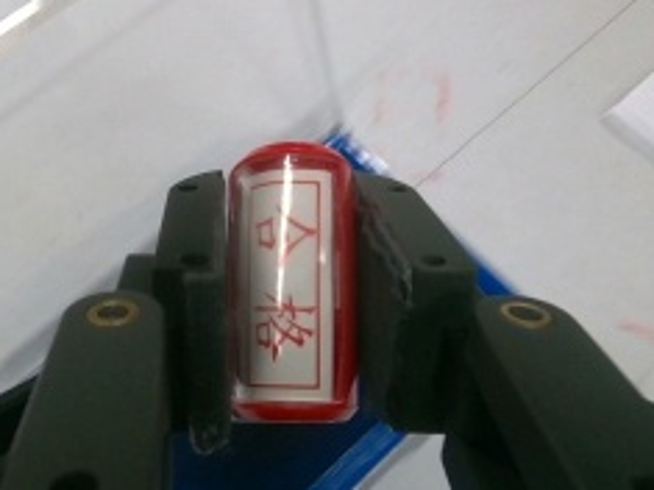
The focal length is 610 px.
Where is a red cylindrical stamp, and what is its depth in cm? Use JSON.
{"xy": [290, 190], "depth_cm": 10.4}
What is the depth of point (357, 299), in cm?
10.5
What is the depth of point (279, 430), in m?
0.170
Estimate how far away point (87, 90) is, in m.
0.225
